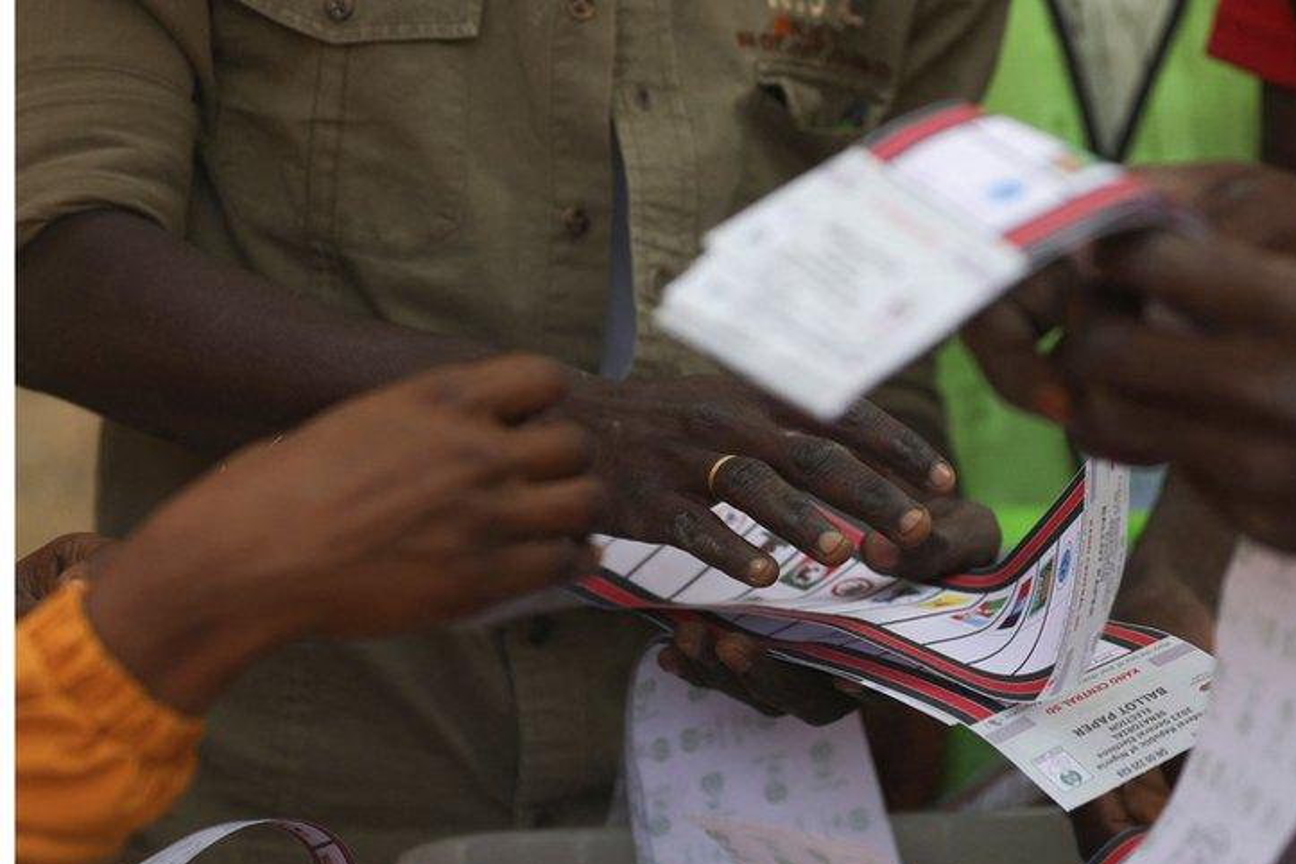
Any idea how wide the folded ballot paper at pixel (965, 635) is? 10.7 cm.
